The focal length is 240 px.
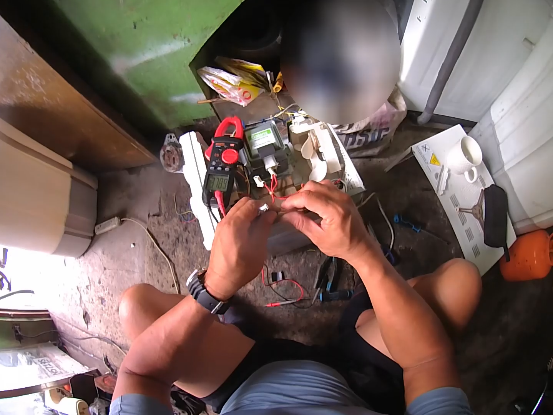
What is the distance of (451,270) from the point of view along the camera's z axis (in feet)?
1.097

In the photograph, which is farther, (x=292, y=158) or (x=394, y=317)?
(x=292, y=158)

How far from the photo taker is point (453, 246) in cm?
72.8

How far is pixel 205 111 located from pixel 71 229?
817mm

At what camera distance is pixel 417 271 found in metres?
0.730

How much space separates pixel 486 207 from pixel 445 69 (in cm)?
41.9

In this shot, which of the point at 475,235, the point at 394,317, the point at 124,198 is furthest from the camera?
the point at 124,198

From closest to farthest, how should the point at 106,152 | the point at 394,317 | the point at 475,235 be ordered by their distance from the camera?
the point at 394,317, the point at 475,235, the point at 106,152

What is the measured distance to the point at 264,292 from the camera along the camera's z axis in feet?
2.553

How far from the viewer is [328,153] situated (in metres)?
0.428

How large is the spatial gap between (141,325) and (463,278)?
577 millimetres

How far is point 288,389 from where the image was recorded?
0.996 feet

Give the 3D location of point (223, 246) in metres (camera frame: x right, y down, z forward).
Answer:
(-0.066, 0.049, 0.289)

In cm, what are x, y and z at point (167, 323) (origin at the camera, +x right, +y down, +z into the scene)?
(-15.6, 16.7, 28.5)

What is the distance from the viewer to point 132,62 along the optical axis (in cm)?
51.0

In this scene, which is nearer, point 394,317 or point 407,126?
point 394,317

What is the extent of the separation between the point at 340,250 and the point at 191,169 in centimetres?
29.9

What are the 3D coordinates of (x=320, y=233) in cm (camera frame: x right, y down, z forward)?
(6.0, 3.6, 31.8)

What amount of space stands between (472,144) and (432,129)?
0.413 m

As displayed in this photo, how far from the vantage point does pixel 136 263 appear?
0.874 meters

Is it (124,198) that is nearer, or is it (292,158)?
(292,158)

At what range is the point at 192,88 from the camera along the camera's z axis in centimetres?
66.9

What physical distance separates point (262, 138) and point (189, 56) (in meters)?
0.383
